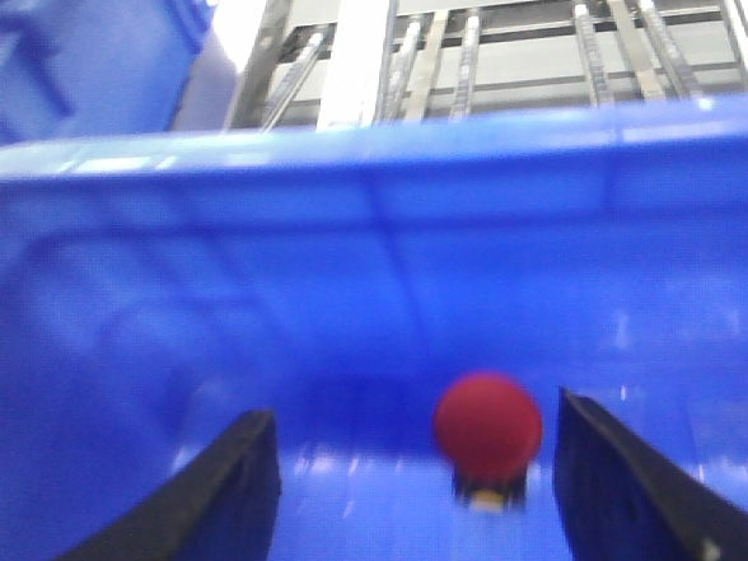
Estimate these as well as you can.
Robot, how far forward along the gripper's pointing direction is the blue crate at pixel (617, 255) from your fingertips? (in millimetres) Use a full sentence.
The remaining forward travel before the fingers are even with the blue crate at pixel (617, 255) is 101 mm.

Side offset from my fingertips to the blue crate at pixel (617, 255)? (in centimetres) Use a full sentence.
To line the gripper up with the blue crate at pixel (617, 255), it needs to move 6.8 cm to the right.

